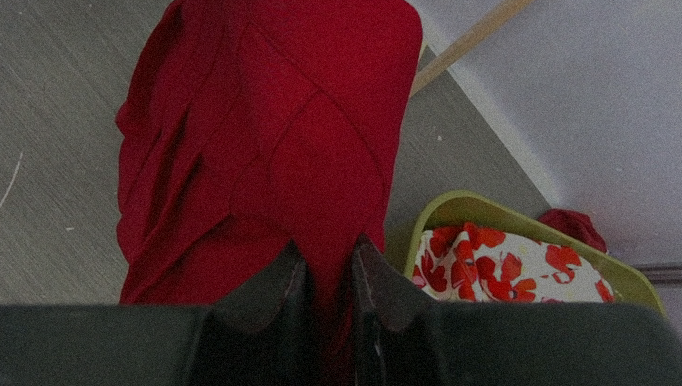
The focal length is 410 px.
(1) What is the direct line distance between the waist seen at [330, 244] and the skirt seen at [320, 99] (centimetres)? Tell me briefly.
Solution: About 4.5 centimeters apart.
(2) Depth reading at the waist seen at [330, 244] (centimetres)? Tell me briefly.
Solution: Around 12.2 centimeters.
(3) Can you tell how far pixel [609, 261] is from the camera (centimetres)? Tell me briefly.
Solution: 50.0 centimeters, roughly.
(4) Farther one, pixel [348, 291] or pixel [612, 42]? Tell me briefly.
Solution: It's pixel [612, 42].
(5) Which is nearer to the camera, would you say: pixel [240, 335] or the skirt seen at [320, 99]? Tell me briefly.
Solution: Pretty sure it's pixel [240, 335].
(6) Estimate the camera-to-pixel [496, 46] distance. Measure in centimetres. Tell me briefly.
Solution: About 63.8 centimeters from the camera.
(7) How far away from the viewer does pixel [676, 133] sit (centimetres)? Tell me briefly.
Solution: 54.1 centimeters or so.
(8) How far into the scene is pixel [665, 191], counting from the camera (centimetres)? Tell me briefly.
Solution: 59.8 centimeters, roughly.
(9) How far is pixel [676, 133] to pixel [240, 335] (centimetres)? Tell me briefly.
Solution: Best guess: 68.4 centimeters.
